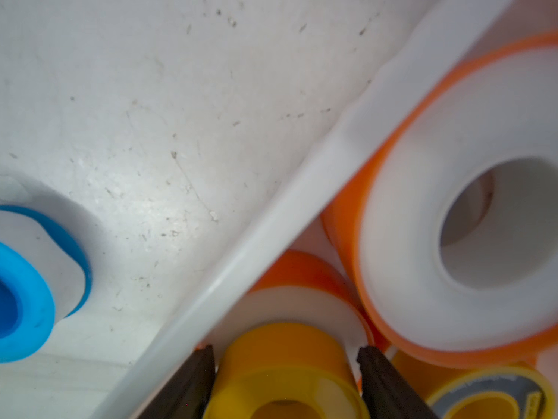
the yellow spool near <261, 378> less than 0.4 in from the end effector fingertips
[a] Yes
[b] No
[b] No
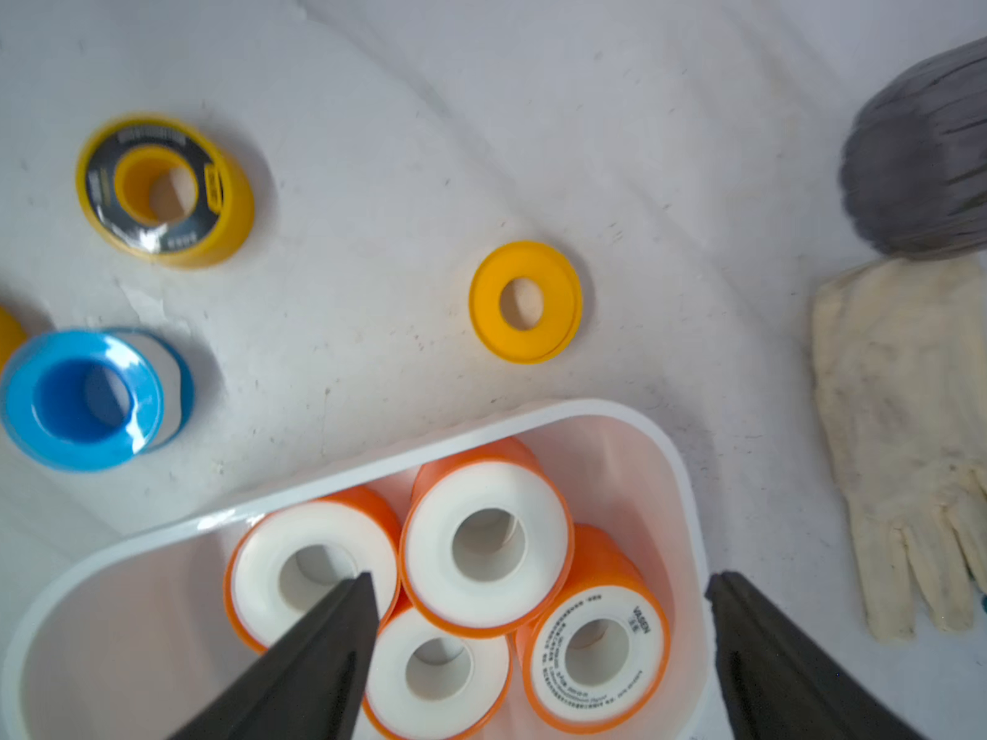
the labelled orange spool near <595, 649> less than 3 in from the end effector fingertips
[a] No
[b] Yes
[a] No
